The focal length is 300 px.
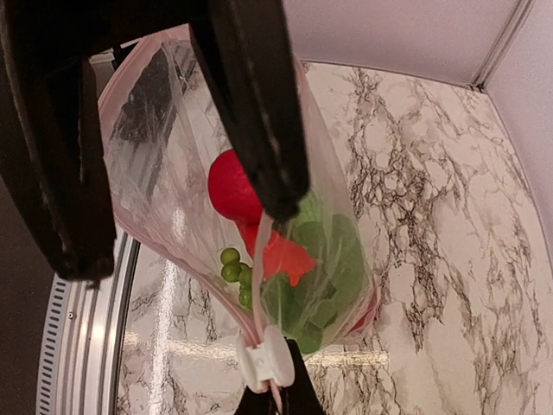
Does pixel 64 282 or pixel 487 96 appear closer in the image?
pixel 64 282

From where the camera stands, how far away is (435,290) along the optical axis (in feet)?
1.186

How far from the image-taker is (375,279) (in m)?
0.371

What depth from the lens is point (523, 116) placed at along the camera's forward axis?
478 mm

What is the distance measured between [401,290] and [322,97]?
364mm

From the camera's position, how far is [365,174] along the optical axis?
1.468 feet

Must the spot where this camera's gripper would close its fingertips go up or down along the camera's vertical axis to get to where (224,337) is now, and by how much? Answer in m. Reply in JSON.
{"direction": "down", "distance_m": 0.108}

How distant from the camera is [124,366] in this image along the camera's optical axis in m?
0.311

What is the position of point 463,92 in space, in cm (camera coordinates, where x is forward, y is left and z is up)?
(56.4, -45.6, 26.4)

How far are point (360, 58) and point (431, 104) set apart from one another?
213 mm

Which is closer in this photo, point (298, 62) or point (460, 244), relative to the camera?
point (460, 244)

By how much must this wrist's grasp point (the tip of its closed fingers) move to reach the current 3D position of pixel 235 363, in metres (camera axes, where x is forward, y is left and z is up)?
(0.228, 0.042, -0.137)

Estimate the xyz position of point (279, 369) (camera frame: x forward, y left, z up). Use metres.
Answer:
(0.073, -0.003, -0.045)

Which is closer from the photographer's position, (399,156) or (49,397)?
(49,397)

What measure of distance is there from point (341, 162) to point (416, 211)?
5.55 inches

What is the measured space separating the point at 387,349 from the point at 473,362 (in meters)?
0.145

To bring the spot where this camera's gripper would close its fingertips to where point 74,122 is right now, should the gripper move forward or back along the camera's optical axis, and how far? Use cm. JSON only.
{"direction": "back", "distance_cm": 4.3}

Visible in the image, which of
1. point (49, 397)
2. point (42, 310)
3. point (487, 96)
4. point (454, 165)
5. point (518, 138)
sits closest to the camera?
point (49, 397)

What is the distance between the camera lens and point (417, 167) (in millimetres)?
456

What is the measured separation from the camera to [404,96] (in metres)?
0.539

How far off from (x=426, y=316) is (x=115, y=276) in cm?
42.8

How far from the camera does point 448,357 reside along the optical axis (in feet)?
1.041

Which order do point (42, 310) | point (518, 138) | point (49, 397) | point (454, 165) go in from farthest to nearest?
point (518, 138)
point (454, 165)
point (42, 310)
point (49, 397)

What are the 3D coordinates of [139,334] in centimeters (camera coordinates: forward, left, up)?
(33.2, 16.6, -16.4)

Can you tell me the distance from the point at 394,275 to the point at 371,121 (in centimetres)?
27.7

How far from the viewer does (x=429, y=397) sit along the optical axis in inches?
11.58

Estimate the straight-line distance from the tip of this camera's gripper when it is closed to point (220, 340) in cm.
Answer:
27.2
